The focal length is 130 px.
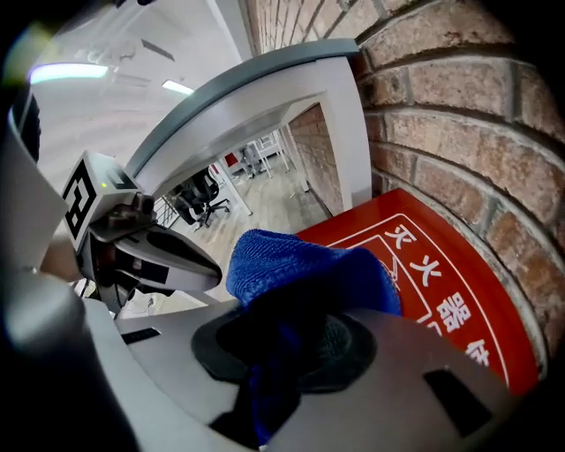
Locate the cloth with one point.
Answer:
(300, 266)

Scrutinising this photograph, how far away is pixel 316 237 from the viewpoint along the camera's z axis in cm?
15.1

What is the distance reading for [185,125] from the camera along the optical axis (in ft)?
0.474

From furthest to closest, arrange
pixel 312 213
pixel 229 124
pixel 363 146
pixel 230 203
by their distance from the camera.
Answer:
1. pixel 230 203
2. pixel 312 213
3. pixel 363 146
4. pixel 229 124

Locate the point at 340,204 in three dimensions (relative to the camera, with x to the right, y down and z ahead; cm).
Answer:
(25.4, -11.2, 58.7)

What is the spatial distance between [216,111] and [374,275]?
0.854ft

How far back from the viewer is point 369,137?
20.5 centimetres

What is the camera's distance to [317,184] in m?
0.935

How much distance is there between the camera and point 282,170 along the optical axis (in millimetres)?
2317

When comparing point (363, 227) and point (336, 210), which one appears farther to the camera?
point (336, 210)

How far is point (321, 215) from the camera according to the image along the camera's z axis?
3.357 feet

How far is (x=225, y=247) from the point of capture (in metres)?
1.274

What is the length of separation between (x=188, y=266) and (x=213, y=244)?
5.002 feet

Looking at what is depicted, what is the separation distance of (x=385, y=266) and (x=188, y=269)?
0.549 ft

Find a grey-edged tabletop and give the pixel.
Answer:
[264, 64]

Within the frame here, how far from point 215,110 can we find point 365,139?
0.790 feet

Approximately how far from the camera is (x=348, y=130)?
0.572 feet

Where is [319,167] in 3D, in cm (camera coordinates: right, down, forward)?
(18.6, -33.8, 68.6)

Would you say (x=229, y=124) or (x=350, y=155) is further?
(x=350, y=155)
